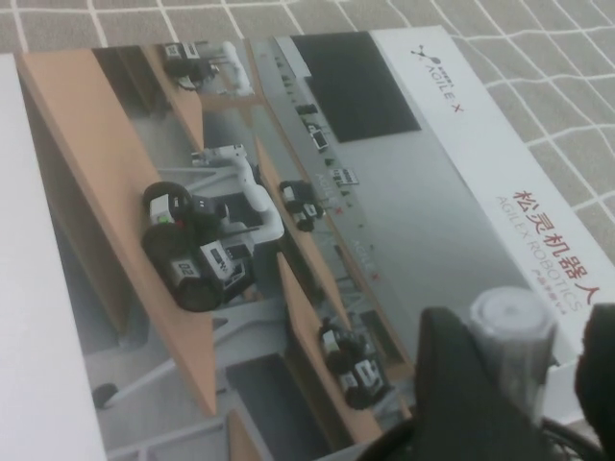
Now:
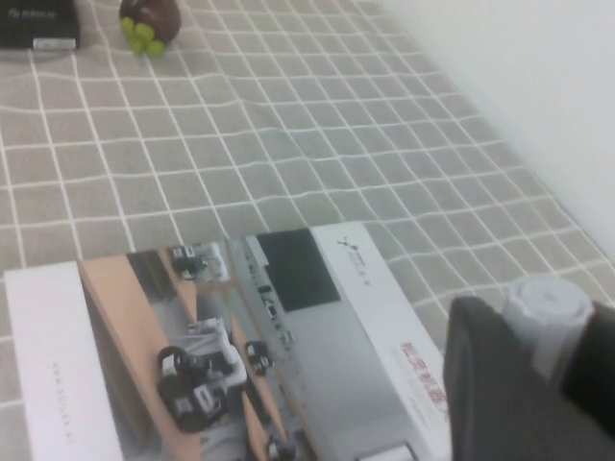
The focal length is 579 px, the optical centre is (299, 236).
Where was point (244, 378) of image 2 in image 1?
[280, 234]
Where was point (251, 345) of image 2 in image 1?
[289, 186]
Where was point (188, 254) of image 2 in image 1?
[189, 55]
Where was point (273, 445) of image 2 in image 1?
[329, 332]
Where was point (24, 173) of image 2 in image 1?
out of view
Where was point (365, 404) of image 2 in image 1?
[467, 276]
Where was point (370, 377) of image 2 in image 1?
[471, 238]
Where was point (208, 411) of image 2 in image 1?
[224, 279]
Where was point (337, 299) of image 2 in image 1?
[416, 128]
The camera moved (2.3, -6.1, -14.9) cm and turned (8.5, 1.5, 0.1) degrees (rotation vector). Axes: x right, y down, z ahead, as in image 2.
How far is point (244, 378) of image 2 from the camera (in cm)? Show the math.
Same point in image 1: (280, 234)
Lens distortion: small
With the camera's turn undone = (280, 234) rotated by (-8.5, -1.5, -0.1) degrees = (265, 321)
Disparity in y = 321 - 378 = -57 px
Pixels from centre = 321 - 236 = 85 px
Depth = (focal length * move down - pixels from centre * move ahead) / disparity = (579 * (-6.1) - 85 * (-14.9)) / (-57) = (-3531.9 - (-1266.5)) / (-57) = -2265.4 / (-57) = 39.7 cm
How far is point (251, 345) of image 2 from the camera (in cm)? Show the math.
Same point in image 1: (289, 186)
Lens distortion: small
With the camera's turn undone = (289, 186) rotated by (-8.5, -1.5, -0.1) degrees = (274, 272)
Disparity in y = 272 - 345 = -73 px
Pixels from centre = 272 - 236 = 36 px
Depth = (focal length * move down - pixels from centre * move ahead) / disparity = (579 * (-6.1) - 36 * (-14.9)) / (-73) = (-3531.9 - (-536.4)) / (-73) = -2995.5 / (-73) = 41.0 cm
